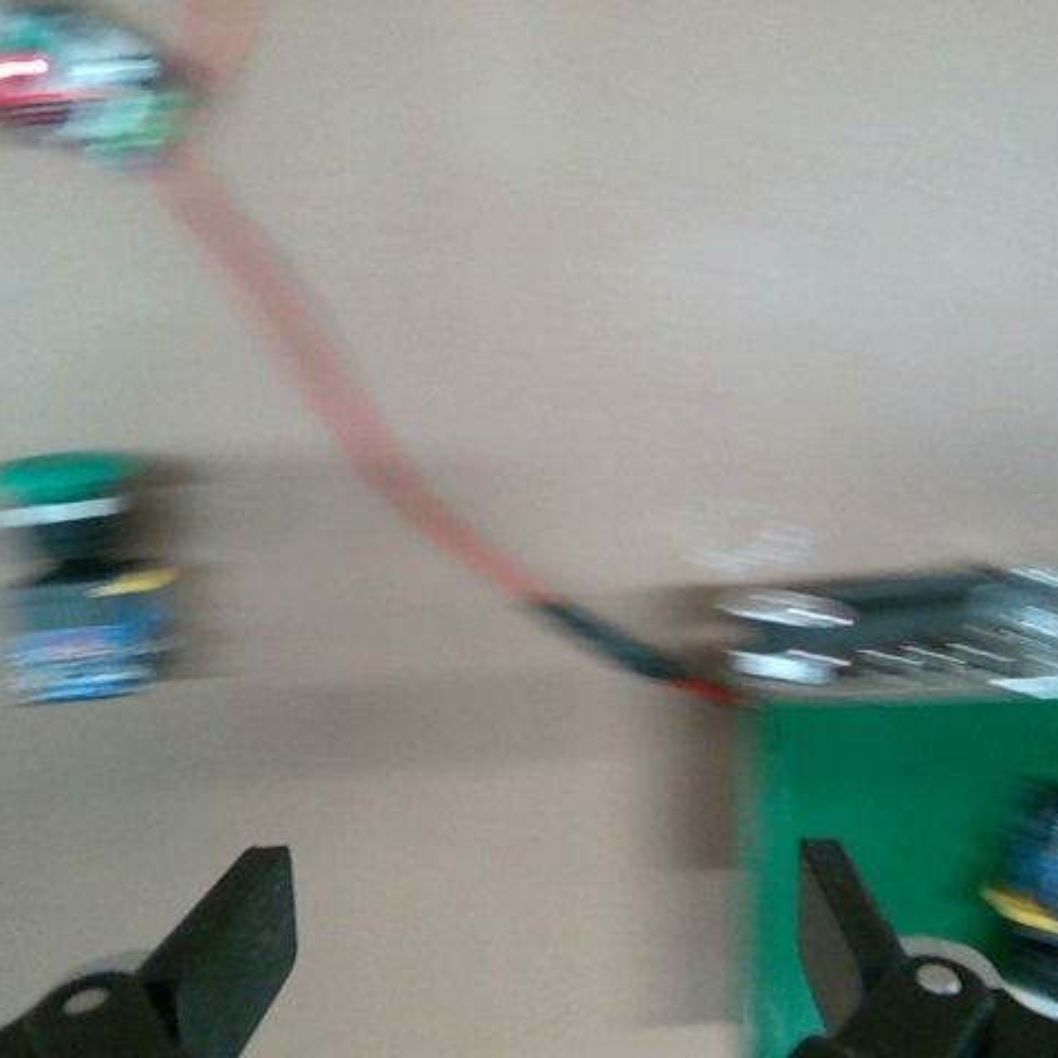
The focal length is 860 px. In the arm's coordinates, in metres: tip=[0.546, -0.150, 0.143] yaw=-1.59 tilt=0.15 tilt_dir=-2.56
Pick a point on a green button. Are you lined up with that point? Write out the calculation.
Green button: pixel (71, 574)
Going straight down, the gripper lands at: (540, 622)
Offset right in the image ≈ -0.148 m
Offset up in the image ≈ 0.029 m
Image right, in the arm's axes = (cos(yaw), sin(yaw)) = (cos(-1.59), sin(-1.59)) = (-0.019, -1.000)
Image up, in the arm's axes = (-sin(yaw), cos(yaw)) = (1.000, -0.019)
Move = offset right × image right + offset up × image up = -0.148 × (-0.019, -1.000) + 0.029 × (1.000, -0.019) = (0.032, 0.147) m
Target = tip + move = (0.546, -0.150) + (0.032, 0.147) = (0.578, -0.003) m
Distance to move = √(0.032² + 0.147²) = 0.150 m
Lined up (within 0.02 m)? 0.150 ≥ 0.02, so no
